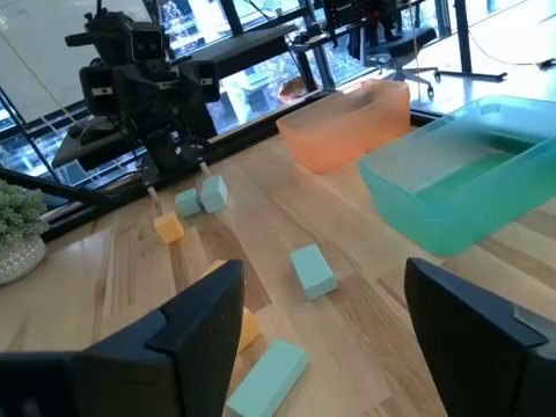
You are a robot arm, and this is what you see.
finger-to-flat teal bar at (265, 377) gap: 19.6 cm
